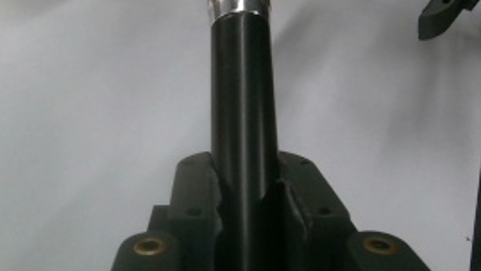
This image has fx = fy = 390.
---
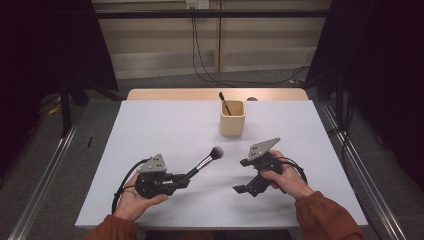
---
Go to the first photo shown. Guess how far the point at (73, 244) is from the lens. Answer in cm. 15.0
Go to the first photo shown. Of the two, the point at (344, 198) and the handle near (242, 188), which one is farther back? point at (344, 198)
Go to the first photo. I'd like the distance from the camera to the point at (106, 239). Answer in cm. 15.6
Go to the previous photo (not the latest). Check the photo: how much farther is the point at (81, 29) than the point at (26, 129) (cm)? 6.1
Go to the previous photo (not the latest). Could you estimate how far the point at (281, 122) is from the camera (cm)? 23.0
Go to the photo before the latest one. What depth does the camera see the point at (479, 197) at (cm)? 33.8
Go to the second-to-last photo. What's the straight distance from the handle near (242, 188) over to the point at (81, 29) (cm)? 20.2
